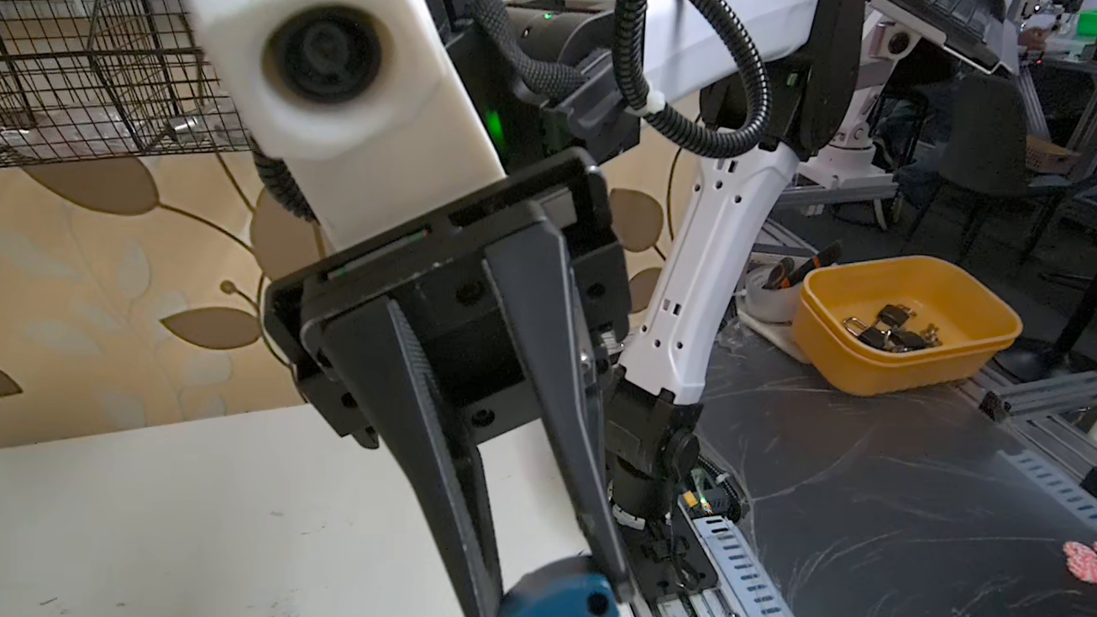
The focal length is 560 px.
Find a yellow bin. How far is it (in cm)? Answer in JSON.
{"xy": [848, 290], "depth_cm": 76.4}
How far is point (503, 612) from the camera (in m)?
0.114
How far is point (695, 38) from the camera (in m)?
0.291
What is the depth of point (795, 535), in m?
0.540
